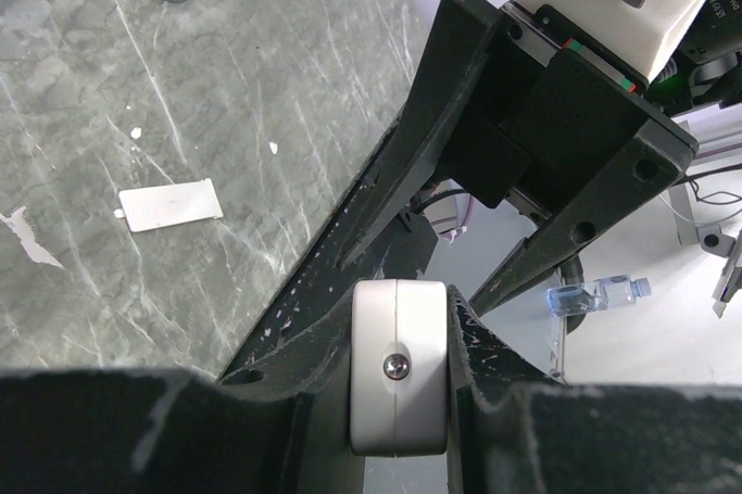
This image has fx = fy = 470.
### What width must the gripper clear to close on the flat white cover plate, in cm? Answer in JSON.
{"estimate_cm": 2.5}

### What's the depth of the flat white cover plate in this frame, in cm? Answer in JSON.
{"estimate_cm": 27.8}

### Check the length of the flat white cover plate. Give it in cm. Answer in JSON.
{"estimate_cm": 5.9}

